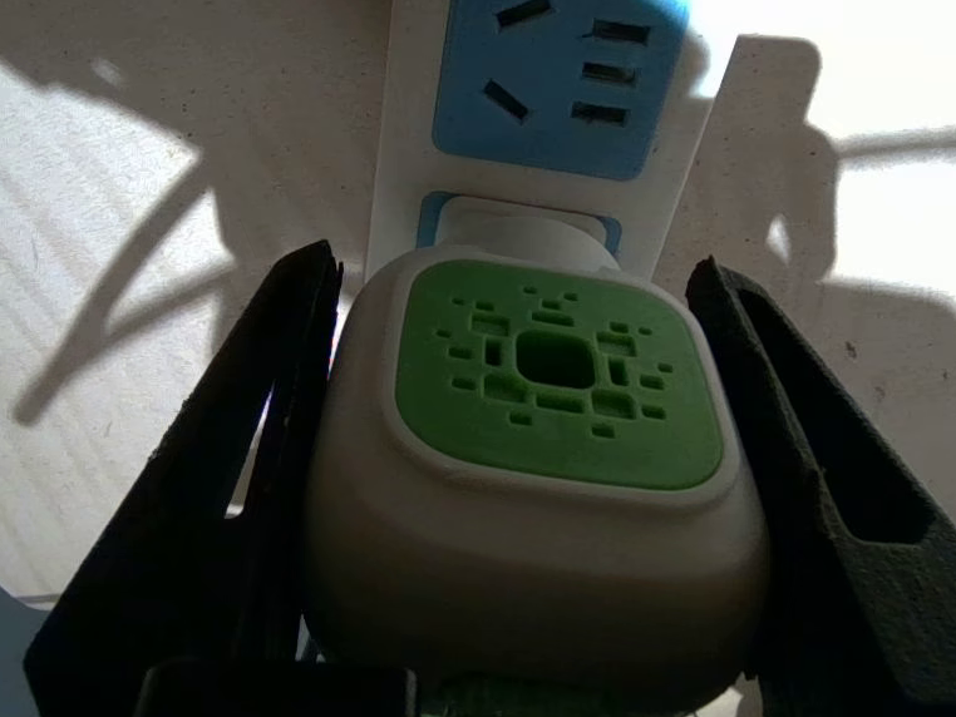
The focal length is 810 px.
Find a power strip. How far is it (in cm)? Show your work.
Position in the image: (556, 55)
Edges: (388, 60), (717, 71)
Span in the image = √((717 − 388)² + (71 − 60)²) = 329 px
Real span ≈ 5.0 cm
Distance = focal length × real span ÷ span in the image = 810 × 5.0 ÷ 329 = 12.3 cm
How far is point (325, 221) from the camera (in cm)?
17.5
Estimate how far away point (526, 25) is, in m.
0.118
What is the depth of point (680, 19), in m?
0.117
